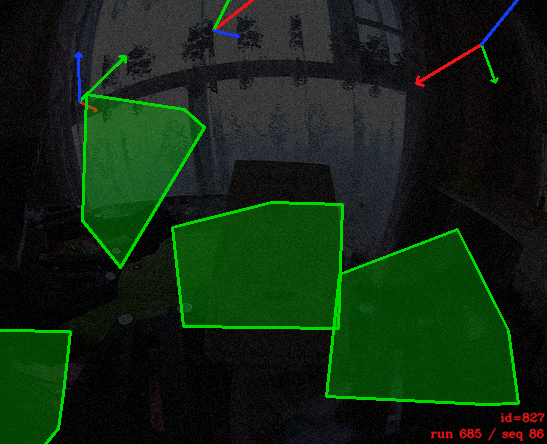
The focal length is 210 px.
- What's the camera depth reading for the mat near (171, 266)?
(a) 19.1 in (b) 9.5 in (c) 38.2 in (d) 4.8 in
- (a) 19.1 in
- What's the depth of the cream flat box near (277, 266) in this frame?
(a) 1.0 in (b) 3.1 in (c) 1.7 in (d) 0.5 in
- (b) 3.1 in
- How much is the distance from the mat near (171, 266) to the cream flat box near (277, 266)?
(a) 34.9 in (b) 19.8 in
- (b) 19.8 in
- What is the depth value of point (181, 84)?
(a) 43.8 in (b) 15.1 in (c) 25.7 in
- (c) 25.7 in
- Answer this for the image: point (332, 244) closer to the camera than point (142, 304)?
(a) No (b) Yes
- (b) Yes
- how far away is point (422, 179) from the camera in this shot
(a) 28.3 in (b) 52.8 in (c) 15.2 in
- (a) 28.3 in
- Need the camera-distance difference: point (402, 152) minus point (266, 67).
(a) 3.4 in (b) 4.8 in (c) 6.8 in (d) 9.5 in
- (b) 4.8 in
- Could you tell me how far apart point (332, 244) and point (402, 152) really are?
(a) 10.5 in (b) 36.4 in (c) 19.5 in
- (b) 36.4 in
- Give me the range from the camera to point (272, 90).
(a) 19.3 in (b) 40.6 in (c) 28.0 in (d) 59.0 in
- (c) 28.0 in
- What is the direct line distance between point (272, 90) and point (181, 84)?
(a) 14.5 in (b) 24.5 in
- (a) 14.5 in
